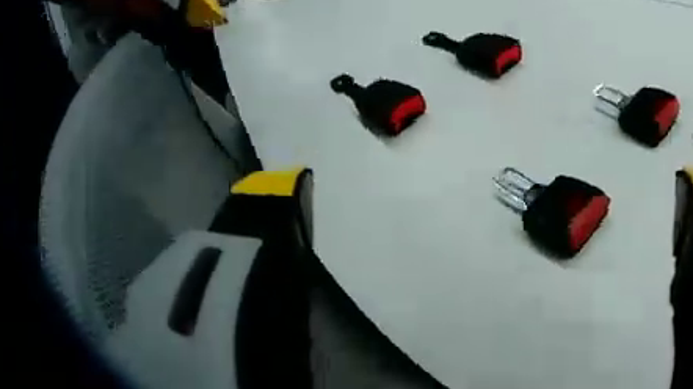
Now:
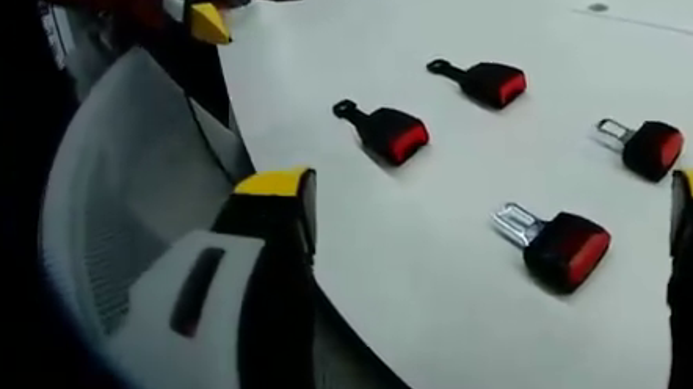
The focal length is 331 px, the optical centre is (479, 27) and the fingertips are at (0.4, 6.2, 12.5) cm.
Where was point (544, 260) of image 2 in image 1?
[542, 225]
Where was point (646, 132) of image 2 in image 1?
[643, 98]
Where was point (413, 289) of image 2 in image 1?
[407, 254]
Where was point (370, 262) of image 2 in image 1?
[366, 229]
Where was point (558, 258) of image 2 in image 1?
[557, 222]
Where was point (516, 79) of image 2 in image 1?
[512, 49]
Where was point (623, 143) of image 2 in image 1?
[619, 109]
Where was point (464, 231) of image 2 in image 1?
[462, 198]
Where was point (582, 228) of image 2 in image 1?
[581, 191]
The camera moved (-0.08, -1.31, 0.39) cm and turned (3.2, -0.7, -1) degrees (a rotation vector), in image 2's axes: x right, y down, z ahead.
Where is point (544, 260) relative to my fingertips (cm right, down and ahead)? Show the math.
Match in image 1: (542, 225)
Lens distortion: too large to triangulate
Depth ≈ 17.4 cm
Right of the camera ≈ 4.2 cm
Down from the camera ≈ 15.2 cm
Offset = (right, down, depth) - fingertips = (4.2, 15.2, 17.4) - (0.4, 6.2, 12.5) = (3.8, 9.0, 4.9) cm
Would the fingertips close on that exact spot? no
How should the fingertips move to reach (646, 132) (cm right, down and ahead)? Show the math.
Match in image 1: (643, 98)
Lens distortion: too large to triangulate
Depth ≈ 26.1 cm
Right of the camera ≈ 15.1 cm
Down from the camera ≈ 9.5 cm
Offset = (right, down, depth) - fingertips = (15.1, 9.5, 26.1) - (0.4, 6.2, 12.5) = (14.7, 3.3, 13.6) cm
Would the fingertips close on that exact spot? no
